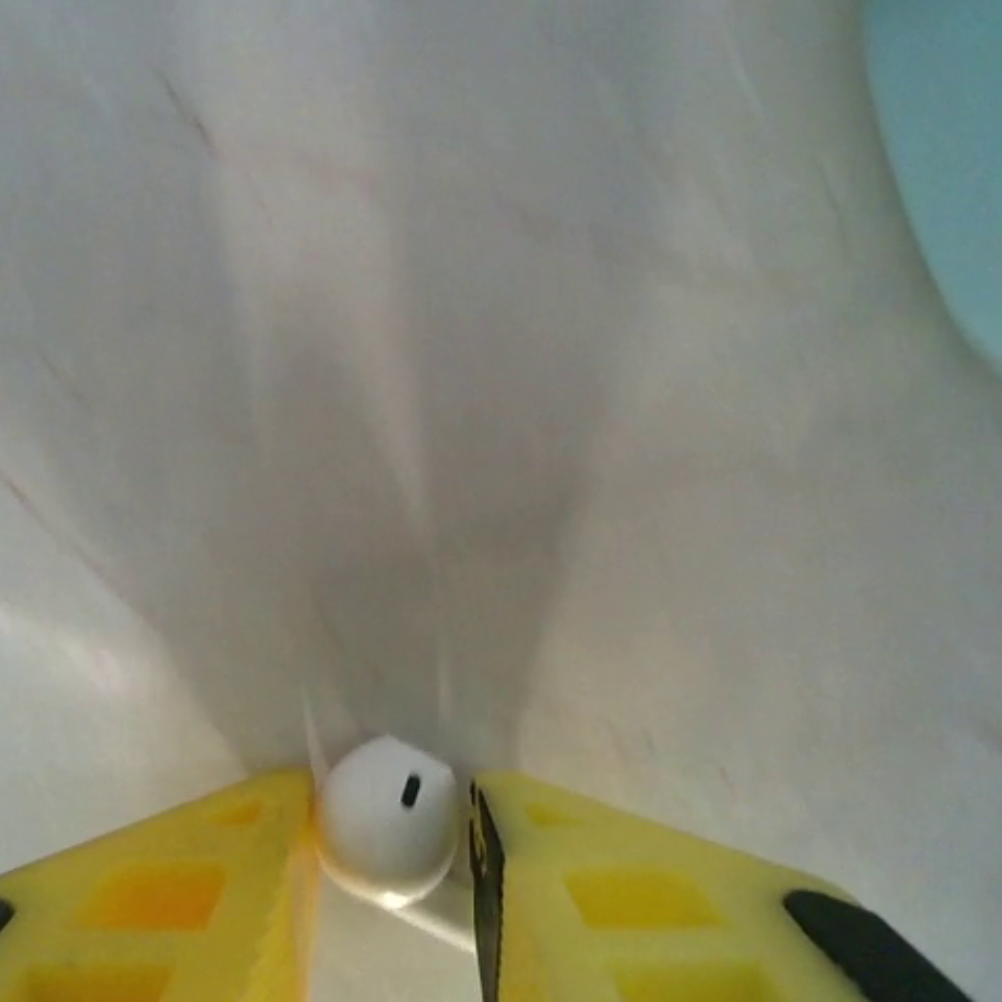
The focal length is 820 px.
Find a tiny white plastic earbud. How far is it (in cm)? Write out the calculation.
Location: (387, 819)
Edge pixels: (357, 895), (419, 749)
Size in the image = √((419 − 357)² + (895 − 749)²) = 159 px
Physical size ≈ 1.7 cm
Distance from the camera = focal length × physical size / size in the image = 820 × 1.7 / 159 = 8.8 cm
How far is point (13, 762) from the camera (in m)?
0.09
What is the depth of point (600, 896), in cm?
6.9
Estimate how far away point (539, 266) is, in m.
0.08
